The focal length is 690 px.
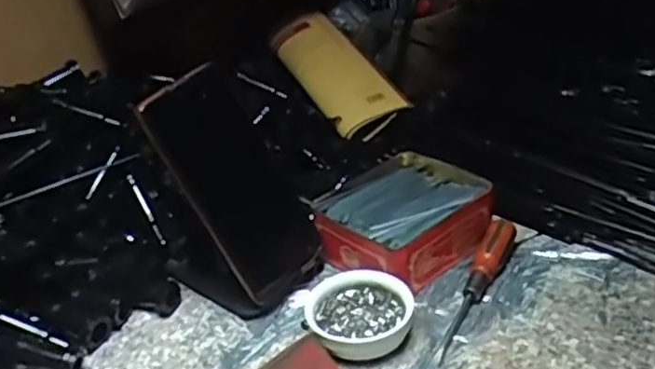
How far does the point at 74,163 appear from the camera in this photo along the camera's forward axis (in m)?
0.580

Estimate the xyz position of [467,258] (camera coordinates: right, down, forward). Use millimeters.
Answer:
(111, 59, 546)

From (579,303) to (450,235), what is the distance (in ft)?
0.341

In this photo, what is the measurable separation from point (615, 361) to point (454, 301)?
0.379 feet

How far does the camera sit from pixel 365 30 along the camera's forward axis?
0.825m

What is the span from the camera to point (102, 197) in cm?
56.6

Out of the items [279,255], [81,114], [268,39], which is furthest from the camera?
[268,39]

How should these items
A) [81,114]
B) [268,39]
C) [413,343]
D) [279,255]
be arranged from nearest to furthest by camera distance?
[413,343] → [279,255] → [81,114] → [268,39]

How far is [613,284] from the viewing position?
0.505m

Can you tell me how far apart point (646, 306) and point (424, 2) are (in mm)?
482

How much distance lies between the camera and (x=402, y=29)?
32.19 inches

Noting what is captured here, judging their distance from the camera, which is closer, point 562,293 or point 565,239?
point 562,293

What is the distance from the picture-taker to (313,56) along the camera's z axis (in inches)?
30.80

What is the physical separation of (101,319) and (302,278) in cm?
15.1

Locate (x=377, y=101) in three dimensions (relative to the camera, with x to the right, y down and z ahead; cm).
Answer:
(5.3, -8.8, 72.4)

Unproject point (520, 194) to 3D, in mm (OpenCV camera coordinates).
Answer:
(167, 8, 597)

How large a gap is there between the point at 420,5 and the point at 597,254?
0.419 meters

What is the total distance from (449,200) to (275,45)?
37.0cm

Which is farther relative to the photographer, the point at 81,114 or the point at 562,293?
the point at 81,114

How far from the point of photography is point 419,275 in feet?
1.681

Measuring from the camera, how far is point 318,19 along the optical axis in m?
0.832

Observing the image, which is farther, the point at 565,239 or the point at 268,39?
the point at 268,39

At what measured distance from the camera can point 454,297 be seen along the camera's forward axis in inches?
20.12
